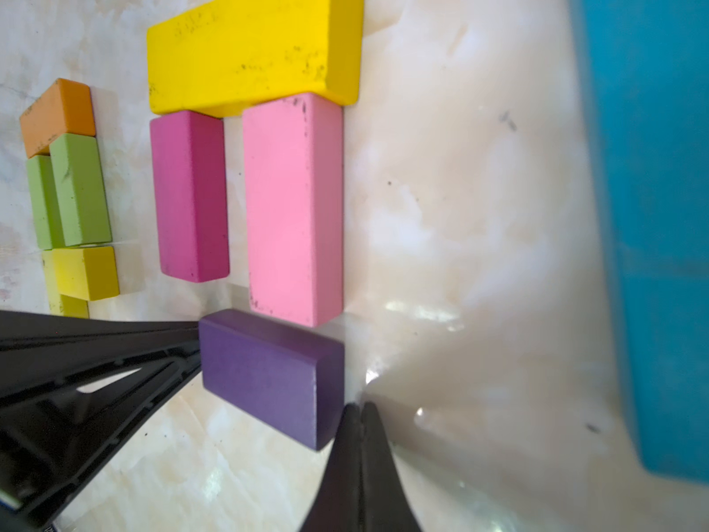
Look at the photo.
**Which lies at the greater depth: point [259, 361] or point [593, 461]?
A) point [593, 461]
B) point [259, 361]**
B)

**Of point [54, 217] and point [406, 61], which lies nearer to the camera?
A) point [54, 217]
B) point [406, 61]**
B)

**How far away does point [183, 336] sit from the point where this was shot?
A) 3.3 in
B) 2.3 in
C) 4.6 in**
C)

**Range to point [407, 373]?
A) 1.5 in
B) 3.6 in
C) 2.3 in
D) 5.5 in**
B)

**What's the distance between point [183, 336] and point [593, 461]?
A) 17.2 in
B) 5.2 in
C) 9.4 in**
B)

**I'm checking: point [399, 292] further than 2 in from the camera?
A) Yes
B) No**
A)

